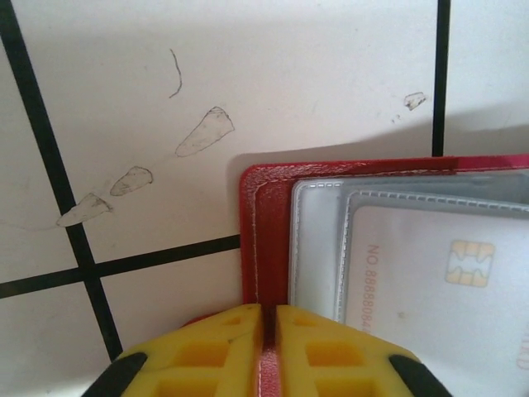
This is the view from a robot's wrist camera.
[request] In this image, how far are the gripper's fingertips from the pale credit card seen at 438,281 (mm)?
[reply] 47 millimeters.
